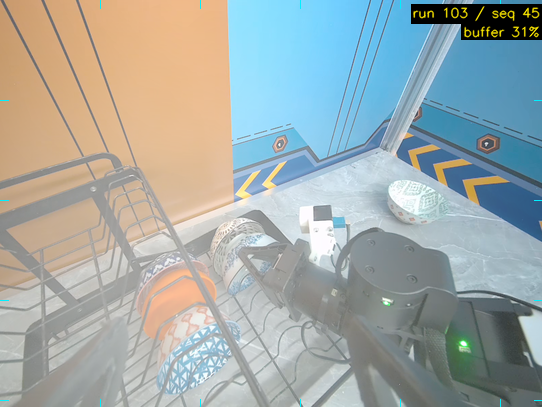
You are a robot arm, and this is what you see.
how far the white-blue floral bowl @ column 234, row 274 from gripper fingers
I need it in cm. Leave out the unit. 25.6
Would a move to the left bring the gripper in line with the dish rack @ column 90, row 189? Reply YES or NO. YES
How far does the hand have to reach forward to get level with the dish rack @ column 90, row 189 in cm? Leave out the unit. 17.8
